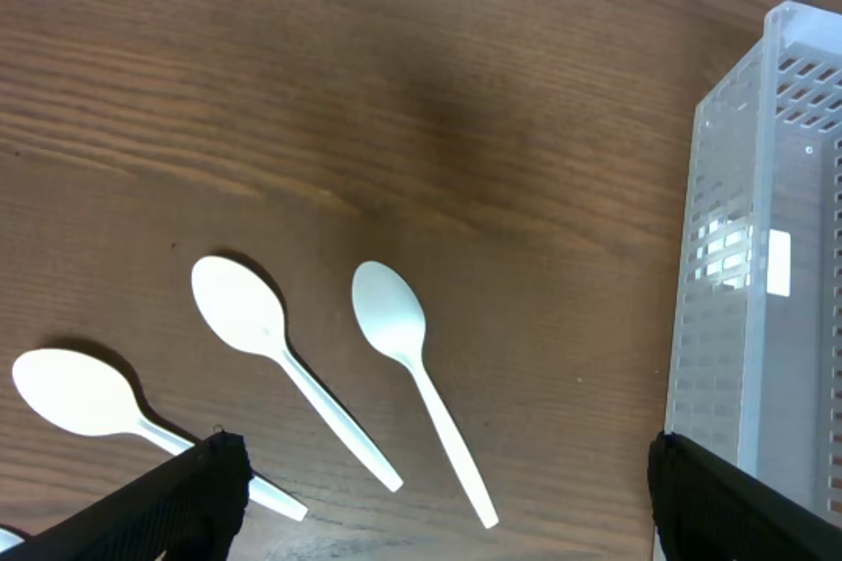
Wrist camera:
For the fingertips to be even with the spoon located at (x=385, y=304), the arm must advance 19.4 cm.
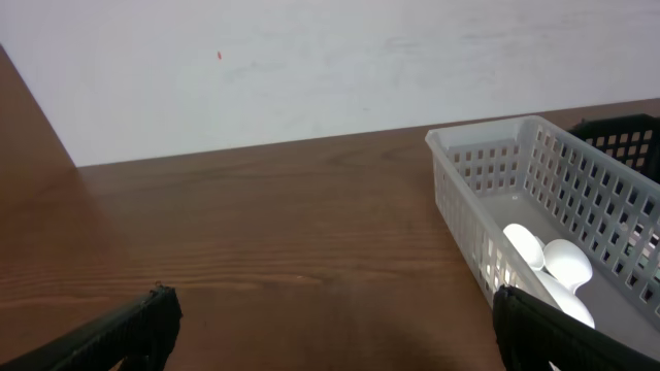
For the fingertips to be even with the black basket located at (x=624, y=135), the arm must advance 26.7 cm.
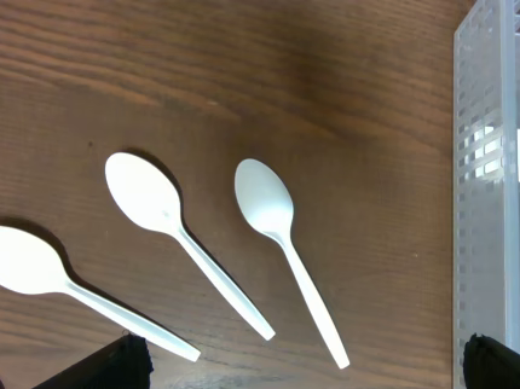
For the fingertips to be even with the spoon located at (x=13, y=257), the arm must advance 15.3 cm.
